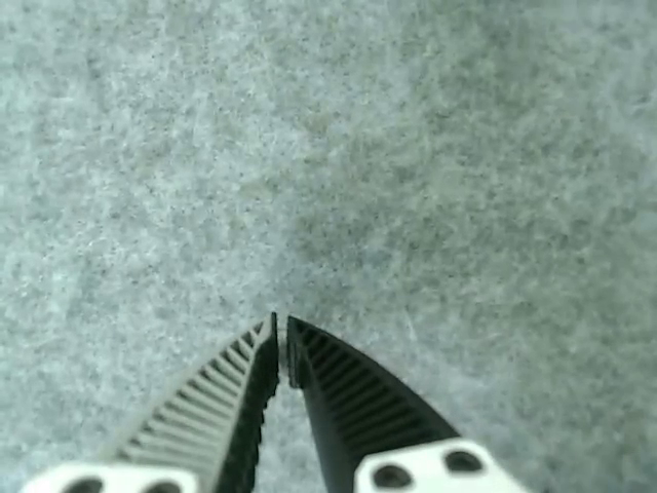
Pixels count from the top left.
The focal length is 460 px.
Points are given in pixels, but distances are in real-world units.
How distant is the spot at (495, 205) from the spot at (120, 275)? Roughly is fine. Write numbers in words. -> Eleven centimetres
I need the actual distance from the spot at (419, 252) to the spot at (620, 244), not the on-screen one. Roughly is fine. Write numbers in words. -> Six centimetres
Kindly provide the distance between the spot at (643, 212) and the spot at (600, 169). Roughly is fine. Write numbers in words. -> Two centimetres
